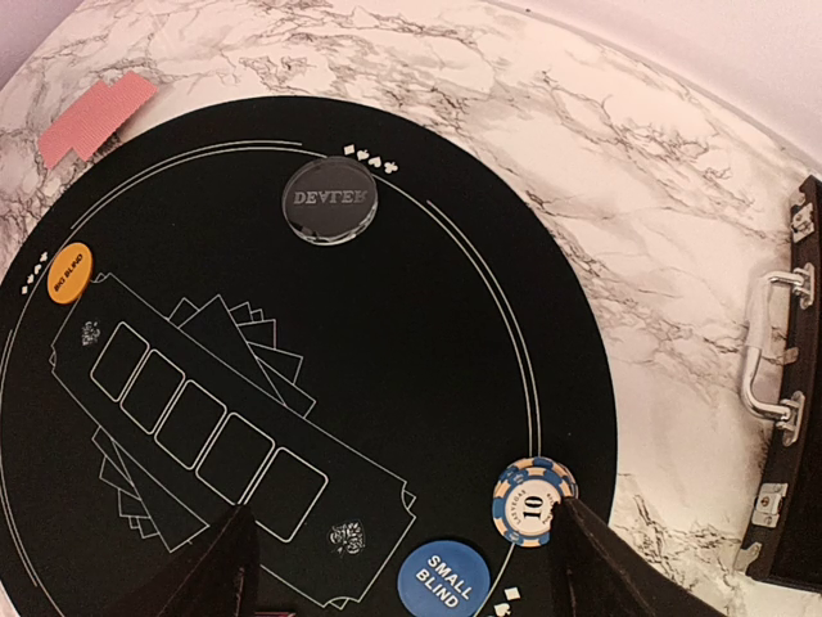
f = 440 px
Question: Measure the sideways offset of the marble from the jaws.
Answer: About 18.2 centimeters to the right.

Question: In this camera frame, is the marble above or below where the gripper is pointing, i.e. should it move up or down?
Answer: Up, in the camera frame.

Question: Does the blue button lie on the left-hand or right-hand side of the gripper?
Answer: That's right.

